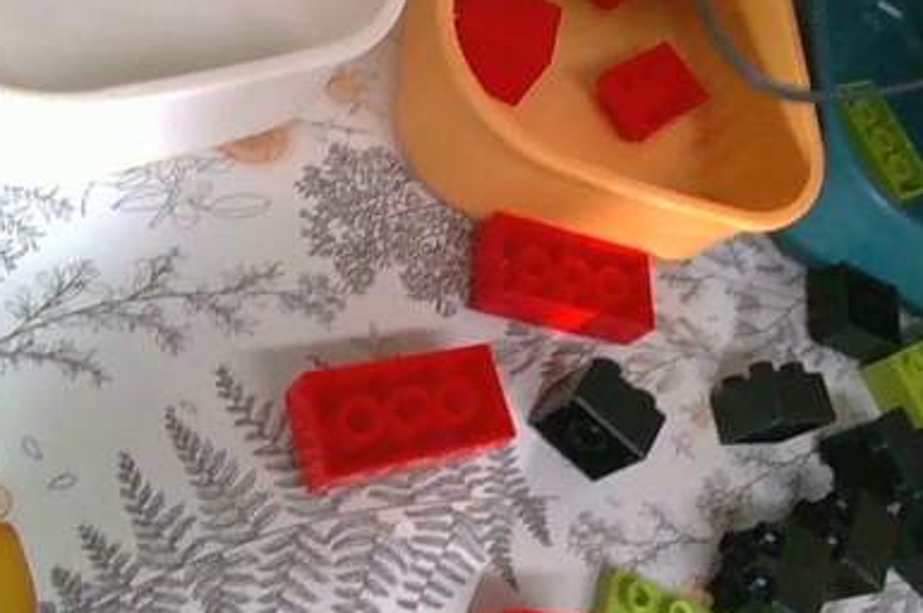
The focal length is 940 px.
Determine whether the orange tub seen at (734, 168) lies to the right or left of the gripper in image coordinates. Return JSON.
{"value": "right"}

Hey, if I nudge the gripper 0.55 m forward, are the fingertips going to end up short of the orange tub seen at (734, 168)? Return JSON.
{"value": false}

